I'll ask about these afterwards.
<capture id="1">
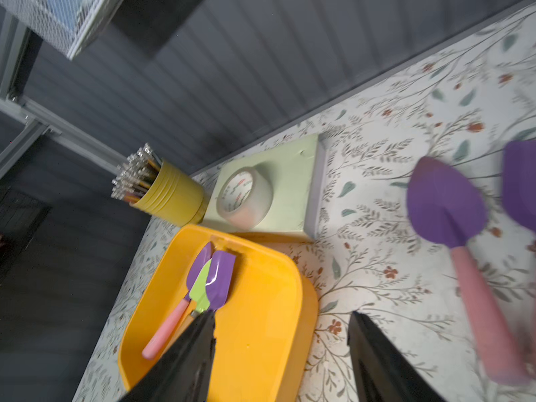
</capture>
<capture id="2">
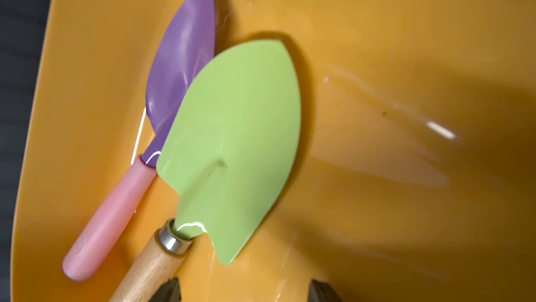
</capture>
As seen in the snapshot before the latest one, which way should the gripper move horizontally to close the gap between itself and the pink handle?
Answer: Right.
